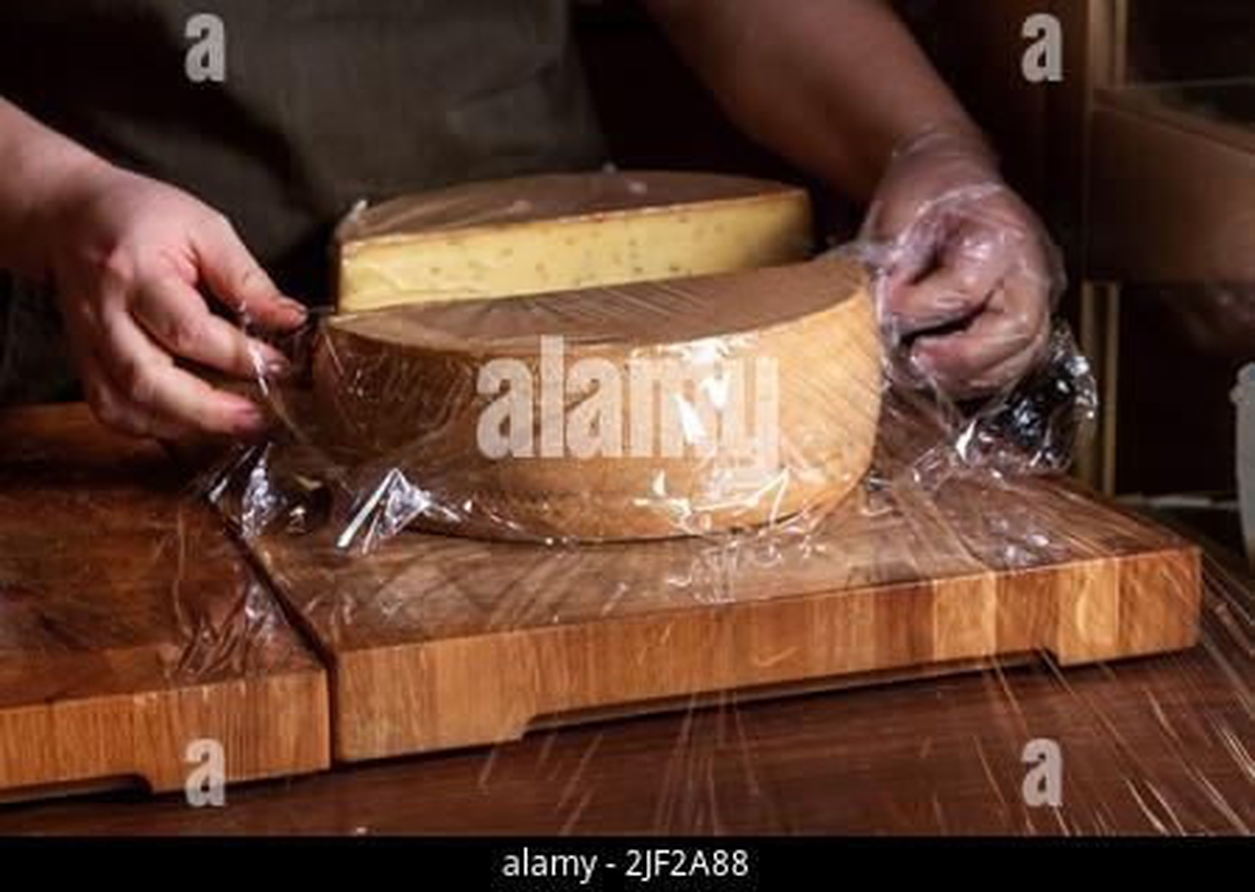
Let me know the depth of the yellow cheese interior.
Options: 1.8 m | 3.5 m
Answer: 1.8 m
How long is the wooden cutting board at <723, 614> in reality?
Options: 2.1 m | 0.7 m | 0.4 m | 1.2 m
Answer: 0.4 m
